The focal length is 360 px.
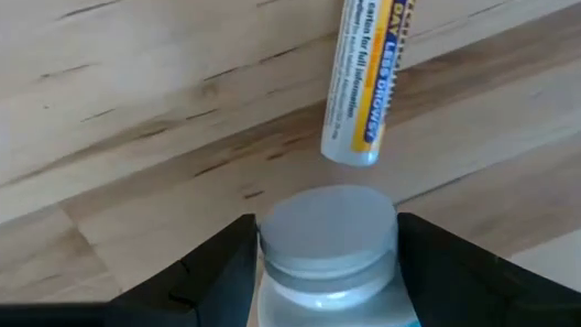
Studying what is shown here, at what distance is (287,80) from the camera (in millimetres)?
104

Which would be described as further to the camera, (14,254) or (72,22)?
(14,254)

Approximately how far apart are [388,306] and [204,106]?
0.075 m

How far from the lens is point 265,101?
10.6cm

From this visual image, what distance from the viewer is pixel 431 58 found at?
106mm

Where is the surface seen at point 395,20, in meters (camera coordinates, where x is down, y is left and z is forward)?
(-0.035, -0.026, 0.087)

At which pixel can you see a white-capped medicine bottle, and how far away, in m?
(327, 238), 0.093 m

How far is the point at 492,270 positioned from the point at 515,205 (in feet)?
0.248

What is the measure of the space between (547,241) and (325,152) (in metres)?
0.103

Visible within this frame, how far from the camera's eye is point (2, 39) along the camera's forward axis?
93 mm

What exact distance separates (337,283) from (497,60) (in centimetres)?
8.4

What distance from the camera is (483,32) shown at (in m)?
0.105

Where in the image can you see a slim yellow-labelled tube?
(368,67)

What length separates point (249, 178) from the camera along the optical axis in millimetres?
115

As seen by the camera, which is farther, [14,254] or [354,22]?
[14,254]

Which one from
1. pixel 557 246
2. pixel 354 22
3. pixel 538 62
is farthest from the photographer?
pixel 557 246

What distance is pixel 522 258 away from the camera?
5.50 inches

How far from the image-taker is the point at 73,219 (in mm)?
114

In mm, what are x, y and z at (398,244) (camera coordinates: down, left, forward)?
(24, -32, 103)
